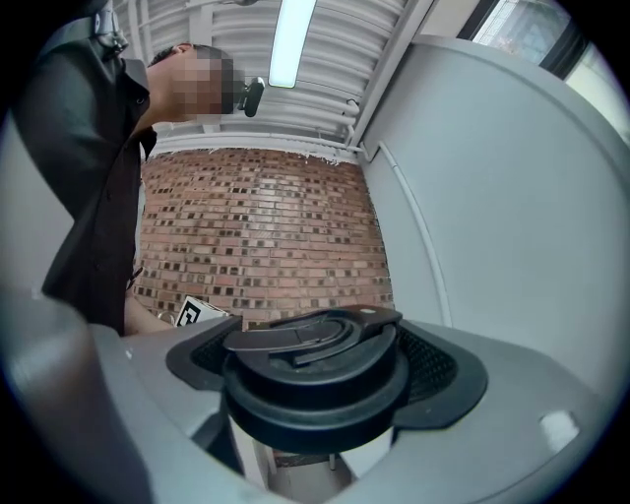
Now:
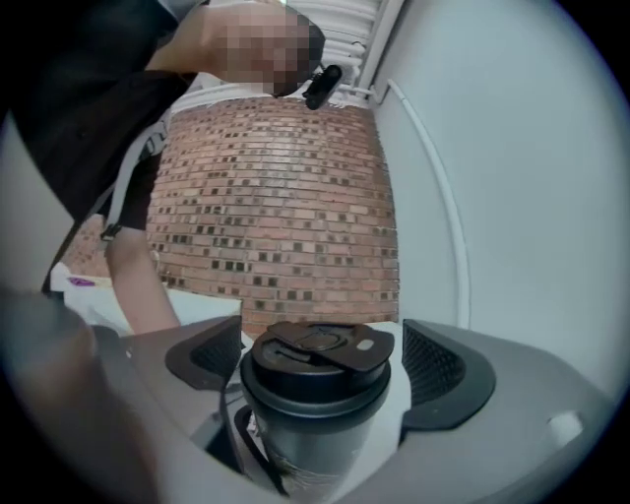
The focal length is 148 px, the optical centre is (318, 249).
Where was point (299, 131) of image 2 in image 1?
[304, 191]
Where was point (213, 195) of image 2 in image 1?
[227, 255]
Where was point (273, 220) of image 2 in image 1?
[290, 281]
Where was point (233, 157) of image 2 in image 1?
[244, 215]
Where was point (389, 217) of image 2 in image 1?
[383, 267]
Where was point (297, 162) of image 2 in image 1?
[306, 223]
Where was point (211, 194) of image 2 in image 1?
[225, 254]
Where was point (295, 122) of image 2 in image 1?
[299, 181]
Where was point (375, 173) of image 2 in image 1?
[369, 230]
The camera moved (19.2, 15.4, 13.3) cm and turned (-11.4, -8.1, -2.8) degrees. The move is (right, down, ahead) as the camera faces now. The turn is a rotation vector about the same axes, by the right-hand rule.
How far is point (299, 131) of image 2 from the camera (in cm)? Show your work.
Same point in image 1: (304, 191)
Lens distortion: too large to triangulate
Depth by eye ≈ 86.6 cm
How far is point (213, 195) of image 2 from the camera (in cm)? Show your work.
Same point in image 1: (227, 255)
Lens distortion: too large to triangulate
Depth by eye ≈ 72.3 cm
